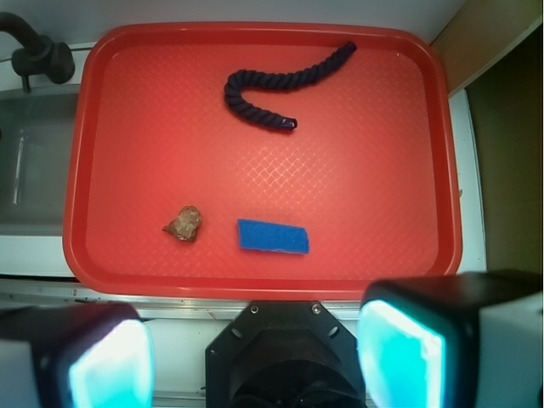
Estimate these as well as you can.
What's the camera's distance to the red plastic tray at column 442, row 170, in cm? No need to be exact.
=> about 30 centimeters
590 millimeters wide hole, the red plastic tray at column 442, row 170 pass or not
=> yes
